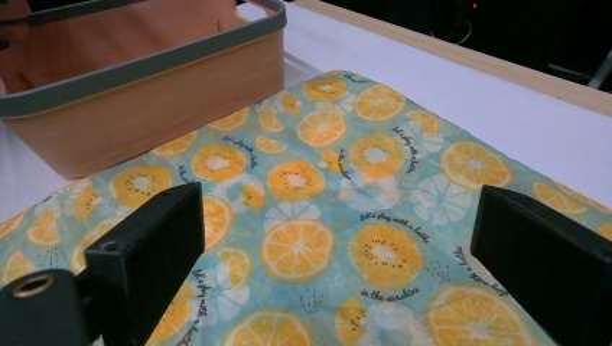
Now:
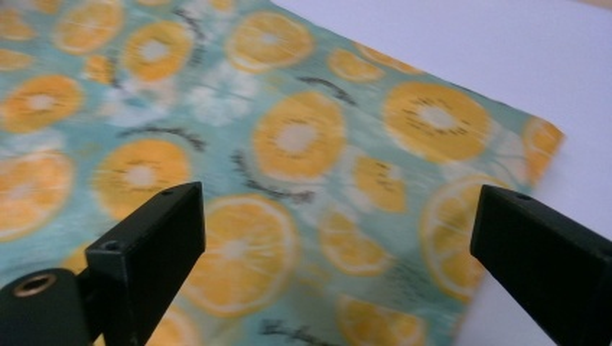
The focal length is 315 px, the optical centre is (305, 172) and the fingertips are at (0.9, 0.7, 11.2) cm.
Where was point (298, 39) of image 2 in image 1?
[500, 168]
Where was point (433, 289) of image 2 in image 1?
out of view
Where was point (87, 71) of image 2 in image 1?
[323, 161]
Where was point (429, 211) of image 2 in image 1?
out of view
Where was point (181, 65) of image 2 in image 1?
[399, 170]
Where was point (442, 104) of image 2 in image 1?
out of view
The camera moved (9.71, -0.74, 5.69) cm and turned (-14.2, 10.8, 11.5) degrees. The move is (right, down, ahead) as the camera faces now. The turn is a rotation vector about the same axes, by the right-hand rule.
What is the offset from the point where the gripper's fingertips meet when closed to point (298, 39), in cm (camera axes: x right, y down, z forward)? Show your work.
In image 1: (500, 168)
Lens distortion: small
With the camera's turn undone = (500, 168) rotated by (14.2, -10.8, -11.5) degrees = (421, 60)
Shift in x = 421 - 298 = 123 px
Pixels from centre = 421 - 305 = 116 px
Depth = (focal length * move right - pixels from centre * move ahead) / shift = (315 * 9.71 - 116 * 5.69) / 123 = (3058.65 - 660.04) / 123 = 2398.61 / 123 = 19.5 cm
Right of the camera = (x - centre x) * depth / focal length = (298 - 305) * 19.5 / 315 = -0.4 cm
Down from the camera = (y - centre y) * depth / focal length = (39 - 172) * 19.5 / 315 = -8.2 cm
Offset = (right, down, depth) - fingertips = (-0.4, -8.2, 19.5) - (0.9, 0.7, 11.2) = (-1.3, -8.9, 8.3) cm
Between the fingers? no
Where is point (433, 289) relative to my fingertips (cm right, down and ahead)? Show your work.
In image 1: out of view, so can't triangulate
Estimated depth: about 12.3 cm
Right of the camera = (x - centre x) * depth / focal length = (433 - 305) * 12.3 / 315 = 5.0 cm
Down from the camera = (y - centre y) * depth / focal length = (289 - 172) * 12.3 / 315 = 4.6 cm
Offset = (right, down, depth) - fingertips = (5.0, 4.6, 12.3) - (0.9, 0.7, 11.2) = (4.1, 3.9, 1.1) cm
Between the fingers? no
